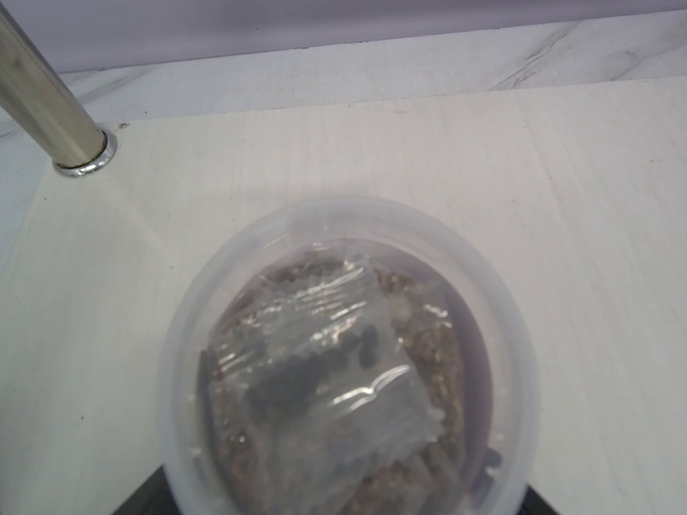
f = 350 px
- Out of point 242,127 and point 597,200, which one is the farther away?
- point 242,127
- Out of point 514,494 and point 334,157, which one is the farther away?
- point 334,157
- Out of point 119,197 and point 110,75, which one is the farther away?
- point 110,75
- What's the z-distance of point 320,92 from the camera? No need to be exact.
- 12 inches
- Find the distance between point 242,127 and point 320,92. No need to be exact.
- 5 inches
